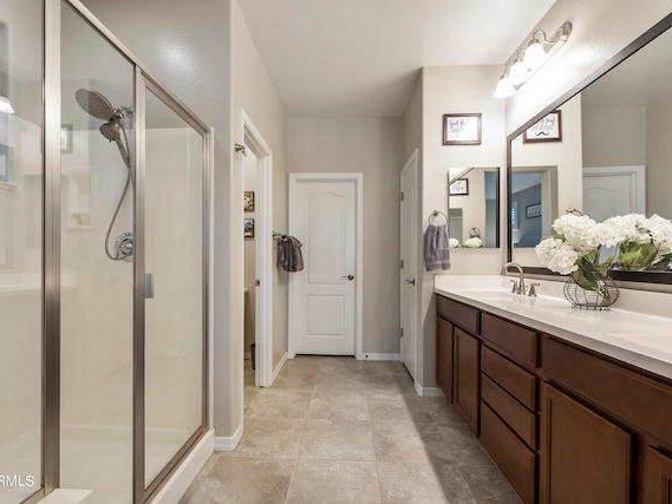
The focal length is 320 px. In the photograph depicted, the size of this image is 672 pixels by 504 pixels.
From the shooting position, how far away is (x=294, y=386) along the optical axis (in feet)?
9.23

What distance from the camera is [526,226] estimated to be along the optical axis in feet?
7.60

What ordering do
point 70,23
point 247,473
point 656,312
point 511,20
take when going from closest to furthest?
1. point 70,23
2. point 656,312
3. point 247,473
4. point 511,20

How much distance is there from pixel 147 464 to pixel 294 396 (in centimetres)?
136

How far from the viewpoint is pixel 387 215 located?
3607 mm

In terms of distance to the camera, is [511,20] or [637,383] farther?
[511,20]

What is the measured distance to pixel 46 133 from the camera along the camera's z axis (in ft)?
3.03

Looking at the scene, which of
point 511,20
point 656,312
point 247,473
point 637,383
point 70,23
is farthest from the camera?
point 511,20

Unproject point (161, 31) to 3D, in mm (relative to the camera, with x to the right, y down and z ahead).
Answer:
(-1062, -1337, 1903)

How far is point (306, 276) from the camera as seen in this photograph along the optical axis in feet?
12.1

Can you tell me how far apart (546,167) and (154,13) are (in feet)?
8.66

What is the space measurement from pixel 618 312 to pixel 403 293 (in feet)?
6.57

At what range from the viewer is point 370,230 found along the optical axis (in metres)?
3.60

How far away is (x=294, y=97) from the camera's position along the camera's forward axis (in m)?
3.16

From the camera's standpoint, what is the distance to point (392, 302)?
3.60 m

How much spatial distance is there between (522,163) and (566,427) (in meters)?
1.85

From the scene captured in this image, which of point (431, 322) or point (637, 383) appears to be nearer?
point (637, 383)

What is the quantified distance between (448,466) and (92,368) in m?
1.86

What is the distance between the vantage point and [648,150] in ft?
4.64

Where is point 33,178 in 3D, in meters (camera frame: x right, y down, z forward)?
(-1.03, -0.25, 1.06)

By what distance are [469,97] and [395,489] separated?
277 cm

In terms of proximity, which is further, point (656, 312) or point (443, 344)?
point (443, 344)

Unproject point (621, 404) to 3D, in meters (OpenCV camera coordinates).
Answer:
(0.78, 0.42, 0.90)
